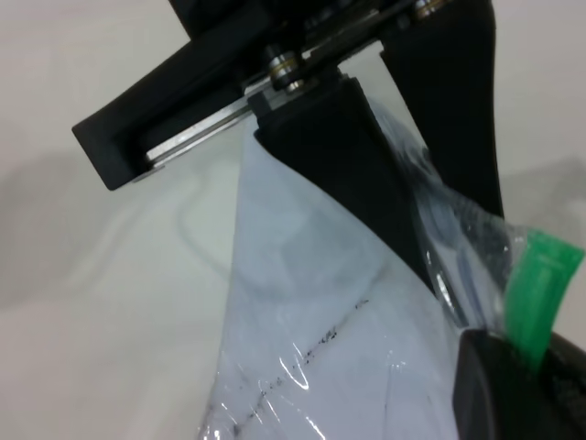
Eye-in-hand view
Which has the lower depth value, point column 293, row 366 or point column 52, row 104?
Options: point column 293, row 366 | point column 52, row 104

point column 293, row 366

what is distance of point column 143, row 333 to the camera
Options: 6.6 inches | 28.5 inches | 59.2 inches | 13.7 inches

13.7 inches

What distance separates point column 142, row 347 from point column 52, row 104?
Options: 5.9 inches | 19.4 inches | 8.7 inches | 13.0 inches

8.7 inches

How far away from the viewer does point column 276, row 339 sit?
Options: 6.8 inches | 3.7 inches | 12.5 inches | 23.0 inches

12.5 inches

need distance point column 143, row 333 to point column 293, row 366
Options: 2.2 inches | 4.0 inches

4.0 inches

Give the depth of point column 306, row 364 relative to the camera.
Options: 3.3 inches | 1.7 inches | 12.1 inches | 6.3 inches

12.1 inches

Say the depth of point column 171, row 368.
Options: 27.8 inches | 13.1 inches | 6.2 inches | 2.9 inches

13.1 inches

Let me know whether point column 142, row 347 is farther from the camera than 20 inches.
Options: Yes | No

No

